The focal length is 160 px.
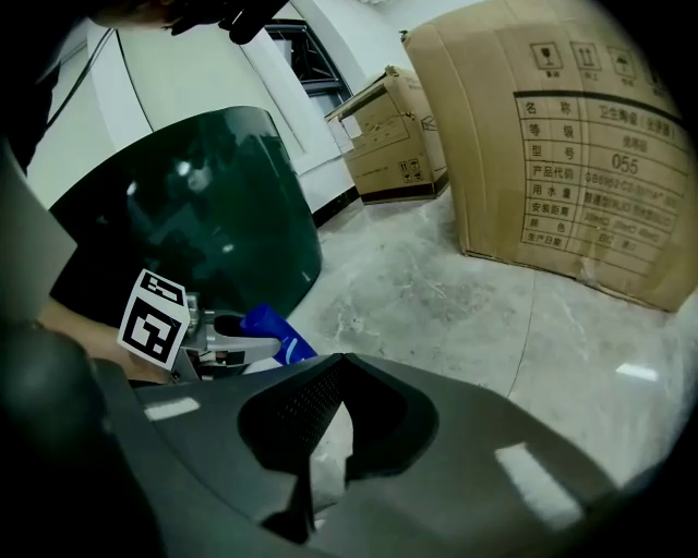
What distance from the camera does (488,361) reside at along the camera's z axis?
6.94 inches

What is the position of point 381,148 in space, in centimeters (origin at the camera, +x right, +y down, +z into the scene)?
(13.8, -53.1, 59.5)

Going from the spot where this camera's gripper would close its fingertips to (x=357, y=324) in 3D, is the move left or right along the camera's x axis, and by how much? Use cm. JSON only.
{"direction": "right", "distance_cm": 2.5}

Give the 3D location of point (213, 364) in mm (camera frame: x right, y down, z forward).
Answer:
(-158, 106, 146)

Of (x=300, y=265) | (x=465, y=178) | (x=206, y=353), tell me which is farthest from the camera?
(x=300, y=265)

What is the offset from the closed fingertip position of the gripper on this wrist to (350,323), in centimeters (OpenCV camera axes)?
(1.2, 5.2, 23.8)

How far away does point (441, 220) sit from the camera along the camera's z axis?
474mm

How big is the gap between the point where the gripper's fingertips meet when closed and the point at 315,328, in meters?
0.289

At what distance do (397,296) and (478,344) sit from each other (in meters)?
0.178

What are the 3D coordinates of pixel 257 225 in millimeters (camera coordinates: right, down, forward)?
(-208, -112, 343)

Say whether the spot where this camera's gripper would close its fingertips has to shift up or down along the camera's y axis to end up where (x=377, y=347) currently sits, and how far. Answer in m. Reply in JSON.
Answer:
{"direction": "down", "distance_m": 0.077}

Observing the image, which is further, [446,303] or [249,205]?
[249,205]

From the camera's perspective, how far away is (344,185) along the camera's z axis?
3.392 feet

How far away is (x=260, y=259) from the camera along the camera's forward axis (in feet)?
1.202

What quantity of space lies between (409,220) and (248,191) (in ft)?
1.658

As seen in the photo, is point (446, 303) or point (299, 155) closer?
point (446, 303)

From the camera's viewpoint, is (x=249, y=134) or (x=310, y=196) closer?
(x=249, y=134)

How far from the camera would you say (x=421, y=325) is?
27.1 cm

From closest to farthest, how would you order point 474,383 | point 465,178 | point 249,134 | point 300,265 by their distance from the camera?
point 474,383 < point 465,178 < point 249,134 < point 300,265

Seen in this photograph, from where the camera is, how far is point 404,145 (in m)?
0.522

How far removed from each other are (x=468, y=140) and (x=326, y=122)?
76.9 cm

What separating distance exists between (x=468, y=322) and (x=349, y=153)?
33.86 inches

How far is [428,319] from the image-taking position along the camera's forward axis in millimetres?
272

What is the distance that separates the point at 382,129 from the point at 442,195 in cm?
36.3

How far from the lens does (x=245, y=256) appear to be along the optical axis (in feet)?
1.111

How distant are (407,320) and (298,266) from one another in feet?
1.048

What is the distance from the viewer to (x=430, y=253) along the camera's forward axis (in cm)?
39.1
